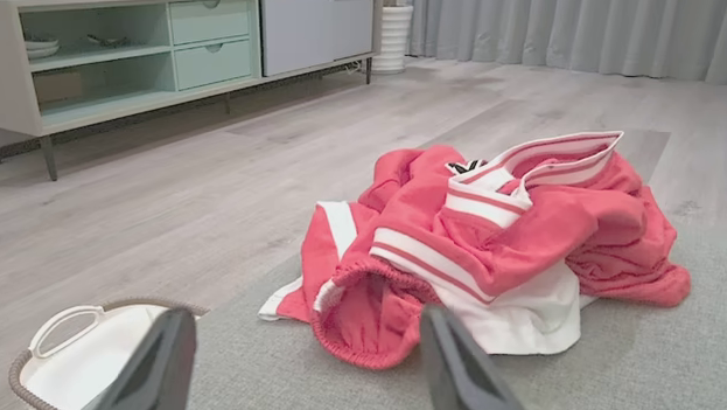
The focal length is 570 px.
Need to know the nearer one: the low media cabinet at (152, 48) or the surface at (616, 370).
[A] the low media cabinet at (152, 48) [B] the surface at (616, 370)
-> B
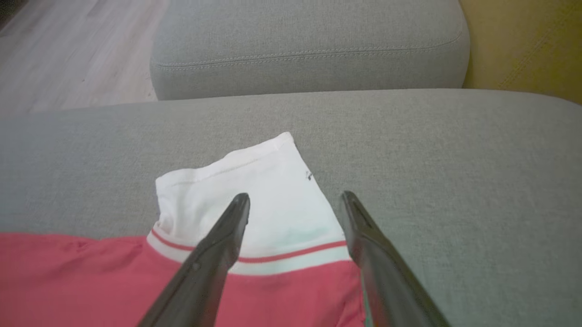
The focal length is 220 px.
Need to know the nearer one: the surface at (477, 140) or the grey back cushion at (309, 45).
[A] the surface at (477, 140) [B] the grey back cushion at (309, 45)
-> A
